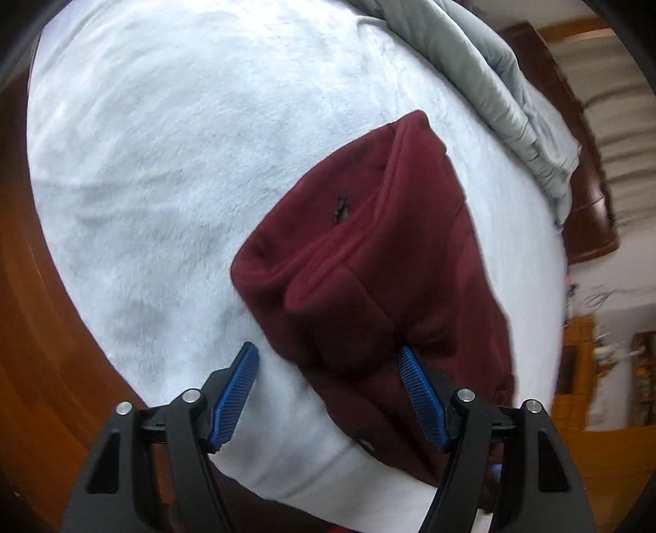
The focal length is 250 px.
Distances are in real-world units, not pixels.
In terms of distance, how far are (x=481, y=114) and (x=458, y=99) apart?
200 millimetres

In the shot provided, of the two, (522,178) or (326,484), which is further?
(522,178)

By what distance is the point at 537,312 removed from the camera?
46.2 cm

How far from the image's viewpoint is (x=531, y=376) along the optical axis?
0.378 m

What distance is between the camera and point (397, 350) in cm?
11.6

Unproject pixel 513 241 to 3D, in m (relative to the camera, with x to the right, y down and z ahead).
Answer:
(0.334, -0.066, 0.365)

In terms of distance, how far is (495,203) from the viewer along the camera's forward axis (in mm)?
325

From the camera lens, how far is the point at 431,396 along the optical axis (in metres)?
0.075

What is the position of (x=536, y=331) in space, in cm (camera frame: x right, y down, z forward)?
(48.6, 12.5, 43.4)

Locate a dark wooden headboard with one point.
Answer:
[591,205]

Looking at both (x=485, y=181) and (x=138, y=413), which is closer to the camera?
(x=138, y=413)

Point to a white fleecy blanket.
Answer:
[164,164]

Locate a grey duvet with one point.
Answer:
(512, 82)

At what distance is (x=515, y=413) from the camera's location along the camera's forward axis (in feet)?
0.198

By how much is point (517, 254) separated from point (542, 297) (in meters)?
0.319

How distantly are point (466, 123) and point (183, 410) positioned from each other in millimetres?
495

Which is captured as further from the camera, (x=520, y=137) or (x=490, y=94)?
(x=520, y=137)

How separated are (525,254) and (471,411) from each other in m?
0.541

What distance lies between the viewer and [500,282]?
11.17 inches

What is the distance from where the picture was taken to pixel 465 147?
287 millimetres
